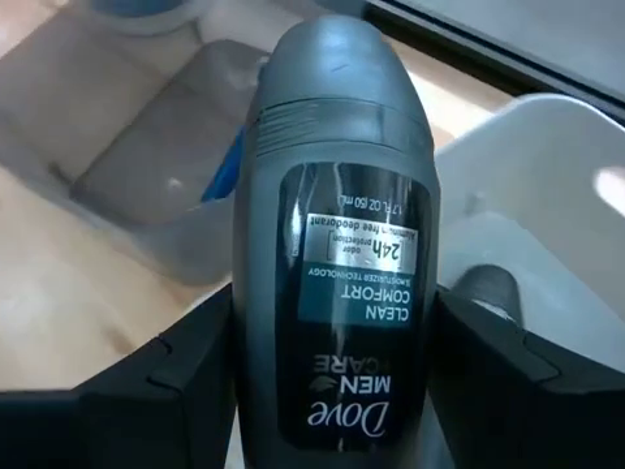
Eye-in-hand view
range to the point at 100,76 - 31.2 centimeters
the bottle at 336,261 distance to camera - 7.6 centimeters
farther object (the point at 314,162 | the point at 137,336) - The point at 137,336
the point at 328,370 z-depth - 7.6 centimeters
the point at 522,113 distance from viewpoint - 17.3 centimeters
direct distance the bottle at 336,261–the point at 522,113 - 13.6 centimeters
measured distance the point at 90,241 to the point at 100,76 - 14.3 centimeters
